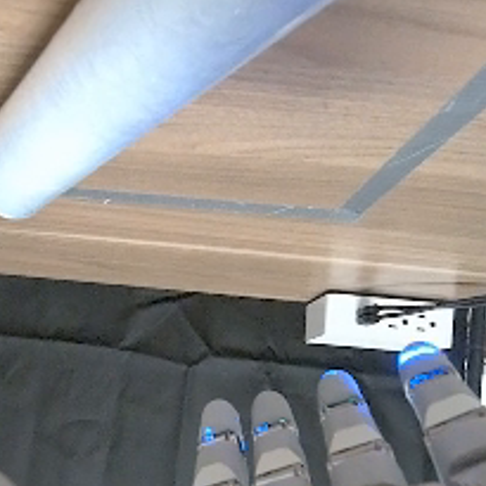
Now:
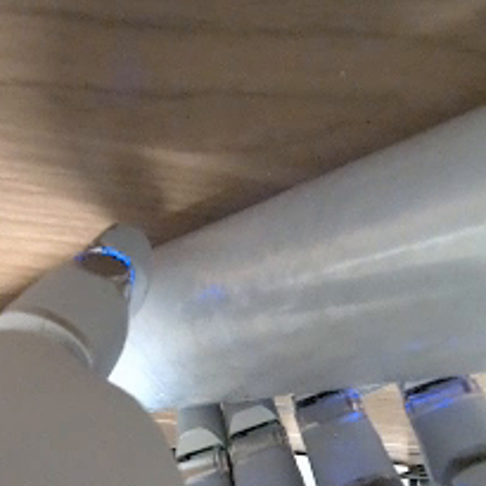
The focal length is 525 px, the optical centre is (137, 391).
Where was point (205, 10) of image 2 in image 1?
out of view
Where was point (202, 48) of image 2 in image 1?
out of view
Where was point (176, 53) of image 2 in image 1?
out of view
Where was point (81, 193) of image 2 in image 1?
out of view
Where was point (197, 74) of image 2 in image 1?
out of view
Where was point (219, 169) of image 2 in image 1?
out of view
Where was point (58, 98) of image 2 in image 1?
out of view
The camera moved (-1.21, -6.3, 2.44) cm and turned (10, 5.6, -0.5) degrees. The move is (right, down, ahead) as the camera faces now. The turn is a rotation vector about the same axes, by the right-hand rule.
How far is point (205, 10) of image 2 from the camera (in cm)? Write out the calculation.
Match in image 1: out of view, so can't triangulate
Depth by eye ≈ 7.8 cm
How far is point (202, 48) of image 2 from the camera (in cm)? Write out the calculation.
Match in image 1: out of view, so can't triangulate
Depth by eye ≈ 8.4 cm
